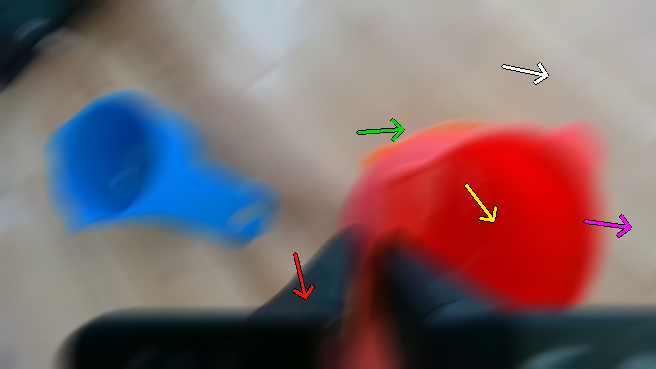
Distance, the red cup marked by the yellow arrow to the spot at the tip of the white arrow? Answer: The distance is about 98 millimeters.
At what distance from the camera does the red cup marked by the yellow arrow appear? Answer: The red cup marked by the yellow arrow sits about 143 millimeters away.
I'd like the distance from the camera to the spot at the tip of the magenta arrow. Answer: Estimated at 164 millimeters.
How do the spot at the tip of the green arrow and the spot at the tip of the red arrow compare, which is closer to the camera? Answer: It looks like the spot at the tip of the red arrow is nearer.
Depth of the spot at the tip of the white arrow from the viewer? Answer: It's 182 millimeters away.
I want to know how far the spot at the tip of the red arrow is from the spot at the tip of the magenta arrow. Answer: Around 185 millimeters.
